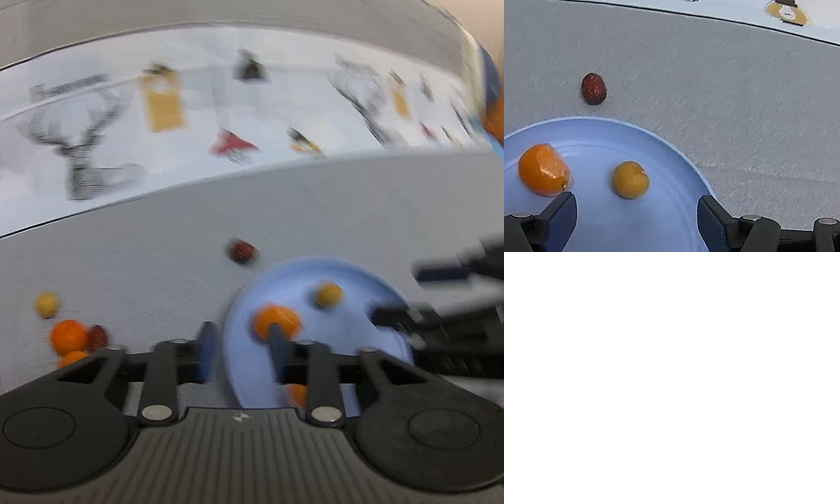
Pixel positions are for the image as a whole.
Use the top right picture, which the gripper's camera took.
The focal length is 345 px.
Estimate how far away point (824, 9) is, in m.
0.424
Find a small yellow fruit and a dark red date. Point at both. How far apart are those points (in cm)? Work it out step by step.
Small yellow fruit: pixel (630, 179), depth ≈ 24.3 cm
Dark red date: pixel (593, 88), depth ≈ 30.6 cm
Gap in the image plane ≈ 7.8 cm
Depth gap = 30.6 - 24.3 = 6.3 cm
Straight-line distance = √(gap in the image plane² + depth gap²) = √(7.8² + 6.3²) = 10.0 cm
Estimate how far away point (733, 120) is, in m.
0.309
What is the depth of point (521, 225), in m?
0.092
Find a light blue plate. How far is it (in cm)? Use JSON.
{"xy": [677, 162], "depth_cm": 25.2}
